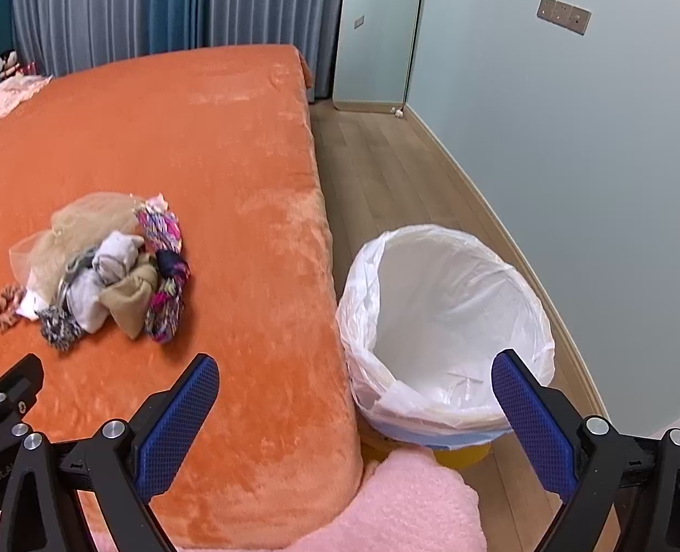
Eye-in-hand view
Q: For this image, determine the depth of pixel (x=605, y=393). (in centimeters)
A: roughly 72.6 centimeters
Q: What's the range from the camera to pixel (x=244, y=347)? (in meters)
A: roughly 0.320 meters
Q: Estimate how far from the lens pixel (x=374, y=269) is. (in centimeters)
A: roughly 35.4 centimeters
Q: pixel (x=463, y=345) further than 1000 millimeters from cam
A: no
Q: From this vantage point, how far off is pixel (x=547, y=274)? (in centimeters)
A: roughly 98.6 centimeters
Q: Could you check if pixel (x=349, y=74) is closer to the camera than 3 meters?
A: yes
